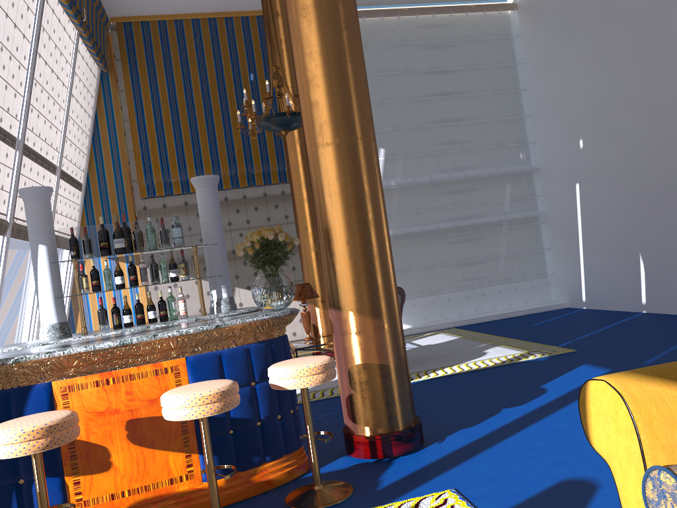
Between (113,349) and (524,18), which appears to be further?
(524,18)

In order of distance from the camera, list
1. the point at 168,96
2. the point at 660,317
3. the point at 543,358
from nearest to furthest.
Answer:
the point at 543,358
the point at 660,317
the point at 168,96

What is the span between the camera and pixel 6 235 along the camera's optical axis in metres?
6.42

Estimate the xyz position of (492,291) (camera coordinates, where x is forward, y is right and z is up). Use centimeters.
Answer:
(1069, 258, -57)

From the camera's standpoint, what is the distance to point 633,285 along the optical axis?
29.2 ft

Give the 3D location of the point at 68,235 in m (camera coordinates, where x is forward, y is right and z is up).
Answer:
(4.43, -2.14, 0.19)

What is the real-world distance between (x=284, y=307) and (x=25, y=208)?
2147 millimetres

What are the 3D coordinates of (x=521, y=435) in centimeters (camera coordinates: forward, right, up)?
(395, 115, -118)

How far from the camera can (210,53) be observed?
9819 millimetres

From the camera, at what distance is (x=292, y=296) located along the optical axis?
381 cm

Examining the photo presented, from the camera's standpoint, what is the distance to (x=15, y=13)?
602 centimetres

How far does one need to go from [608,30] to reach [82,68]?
7.77 m

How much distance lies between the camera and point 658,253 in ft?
27.2

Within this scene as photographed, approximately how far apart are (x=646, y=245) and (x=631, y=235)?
0.35 metres

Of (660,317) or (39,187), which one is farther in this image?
(660,317)

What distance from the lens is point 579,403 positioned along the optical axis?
195 centimetres

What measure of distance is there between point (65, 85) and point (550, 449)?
7503mm

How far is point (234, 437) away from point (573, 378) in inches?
128

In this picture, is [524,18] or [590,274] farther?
[524,18]

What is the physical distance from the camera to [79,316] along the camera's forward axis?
14.5ft

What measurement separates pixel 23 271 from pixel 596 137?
26.2 meters

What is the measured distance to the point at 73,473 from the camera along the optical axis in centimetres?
316

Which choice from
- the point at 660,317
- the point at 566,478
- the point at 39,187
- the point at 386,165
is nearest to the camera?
the point at 566,478
